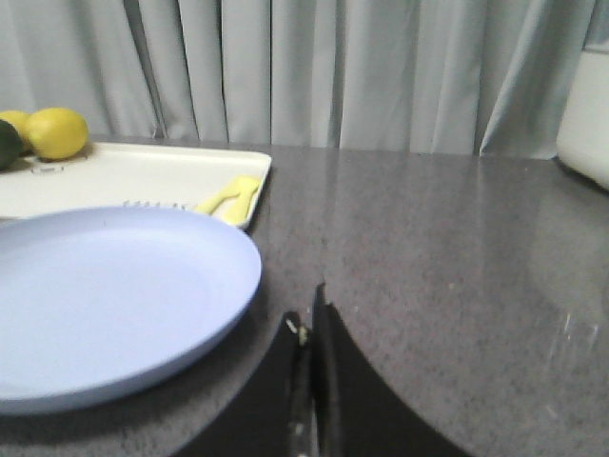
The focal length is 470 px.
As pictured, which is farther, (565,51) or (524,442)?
(565,51)

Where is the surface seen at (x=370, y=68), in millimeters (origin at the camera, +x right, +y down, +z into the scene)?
(102, -221, 695)

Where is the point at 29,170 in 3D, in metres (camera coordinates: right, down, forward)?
(-0.333, -0.057, 0.578)

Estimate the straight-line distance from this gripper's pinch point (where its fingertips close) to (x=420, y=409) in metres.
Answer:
0.16

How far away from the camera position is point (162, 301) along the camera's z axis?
338mm

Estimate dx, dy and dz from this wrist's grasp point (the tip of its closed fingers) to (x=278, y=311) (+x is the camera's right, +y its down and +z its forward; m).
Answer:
(-0.019, 0.035, 0.215)

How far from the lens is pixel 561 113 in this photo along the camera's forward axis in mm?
702

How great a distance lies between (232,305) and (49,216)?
0.19 m

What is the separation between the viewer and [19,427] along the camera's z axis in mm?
232

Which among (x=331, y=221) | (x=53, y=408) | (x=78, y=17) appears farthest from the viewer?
(x=78, y=17)

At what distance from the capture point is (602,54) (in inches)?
22.53

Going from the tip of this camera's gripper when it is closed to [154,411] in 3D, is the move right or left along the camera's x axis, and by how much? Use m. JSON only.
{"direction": "left", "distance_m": 0.079}

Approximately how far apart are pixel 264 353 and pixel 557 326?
20.5 centimetres

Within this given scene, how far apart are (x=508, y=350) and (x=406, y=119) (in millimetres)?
496

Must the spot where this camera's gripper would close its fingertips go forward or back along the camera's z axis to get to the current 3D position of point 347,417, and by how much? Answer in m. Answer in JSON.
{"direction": "back", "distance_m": 0.047}

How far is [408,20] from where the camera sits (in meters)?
0.68

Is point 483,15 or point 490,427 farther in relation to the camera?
point 483,15

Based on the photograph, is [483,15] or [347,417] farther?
[483,15]

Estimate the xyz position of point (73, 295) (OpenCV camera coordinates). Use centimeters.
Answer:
(-16.3, 5.6, 33.9)

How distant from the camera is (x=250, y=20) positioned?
2.295 feet

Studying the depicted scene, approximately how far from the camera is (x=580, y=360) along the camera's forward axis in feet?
0.97

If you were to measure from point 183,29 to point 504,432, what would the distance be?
2.220 feet

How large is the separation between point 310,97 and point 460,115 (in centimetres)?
23.1

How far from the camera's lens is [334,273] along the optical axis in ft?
1.26

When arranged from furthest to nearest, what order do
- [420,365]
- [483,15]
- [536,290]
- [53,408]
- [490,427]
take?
1. [483,15]
2. [536,290]
3. [420,365]
4. [490,427]
5. [53,408]

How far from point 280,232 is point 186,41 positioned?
0.42m

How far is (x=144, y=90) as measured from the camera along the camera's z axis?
2.424 ft
